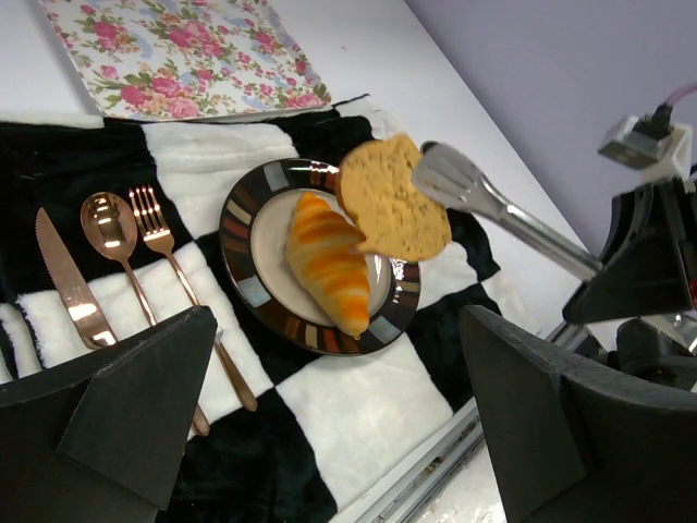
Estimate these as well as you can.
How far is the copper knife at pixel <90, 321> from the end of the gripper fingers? 0.239 metres.
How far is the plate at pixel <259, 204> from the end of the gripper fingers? 0.294 metres.
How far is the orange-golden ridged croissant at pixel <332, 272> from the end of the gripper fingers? 0.238 metres.
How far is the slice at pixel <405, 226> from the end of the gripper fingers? 0.221 metres.
